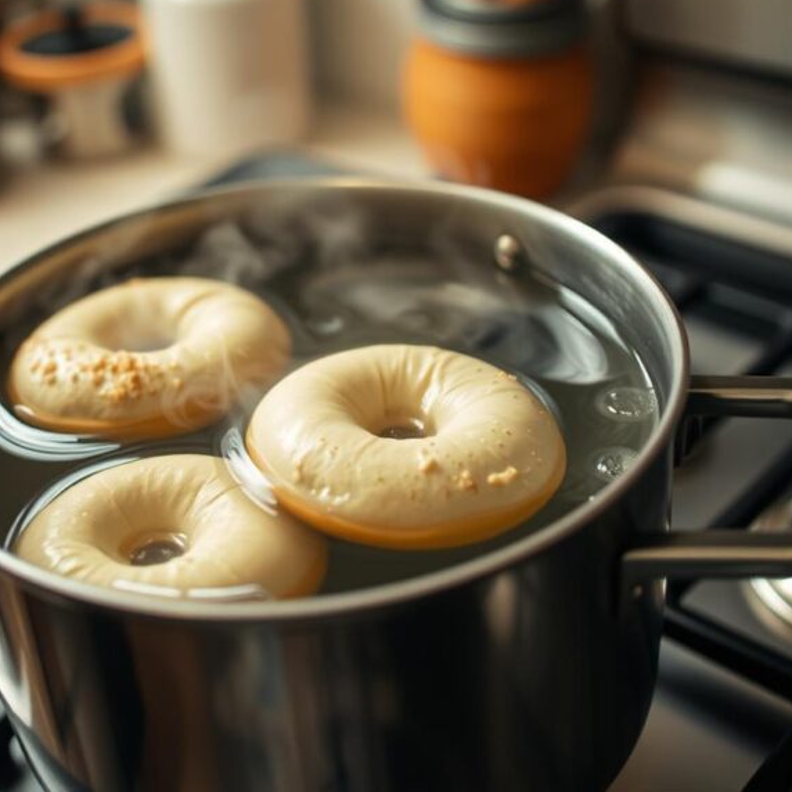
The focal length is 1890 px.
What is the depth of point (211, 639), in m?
0.55
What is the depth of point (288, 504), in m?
0.67
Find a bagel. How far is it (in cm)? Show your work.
Location: (406, 447)
Endpoints: (248, 434), (565, 459)
Apparent size = √((565 − 248)² + (459 − 434)²) = 318 px
True size ≈ 11.3 cm
Depth = focal length × true size ÷ apparent size = 1890 × 11.3 ÷ 318 = 67.2 cm
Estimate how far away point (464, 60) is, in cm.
97.3
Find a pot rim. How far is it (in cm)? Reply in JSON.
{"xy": [313, 603], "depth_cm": 54.0}
